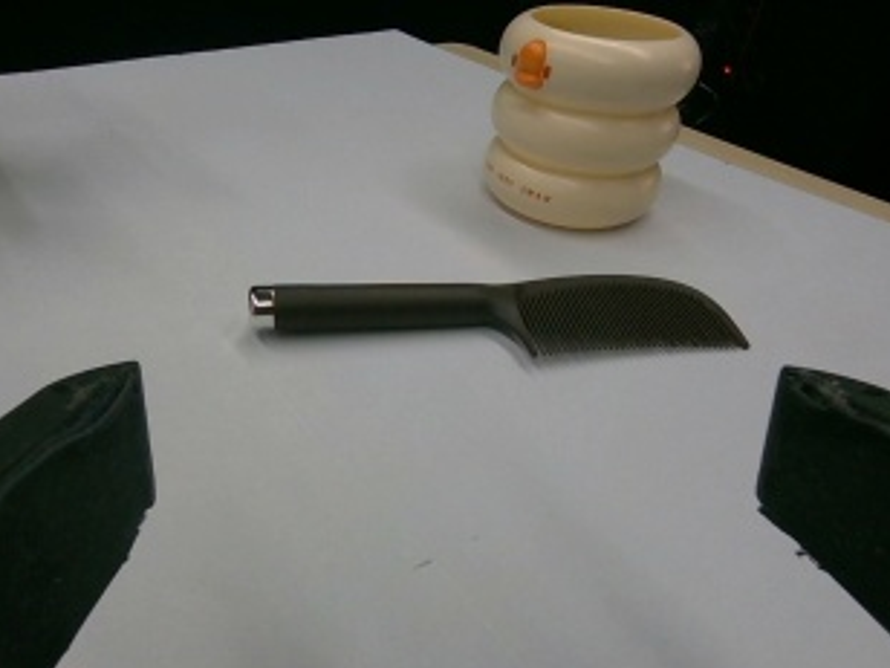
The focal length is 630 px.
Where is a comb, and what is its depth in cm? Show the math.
Position in the image: (590, 310)
Edge pixels: (273, 325), (724, 311)
Size in pixels = √((724 - 273)² + (325 - 311)²) = 451 px
Physical size ≈ 20.3 cm
Distance from the camera = focal length · physical size / size in pixels = 630 · 20.3 / 451 = 28.4 cm
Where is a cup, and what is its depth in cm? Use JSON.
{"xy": [599, 65], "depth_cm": 29.2}
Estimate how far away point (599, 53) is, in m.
0.292
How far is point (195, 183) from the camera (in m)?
0.373
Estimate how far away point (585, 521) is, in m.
0.203
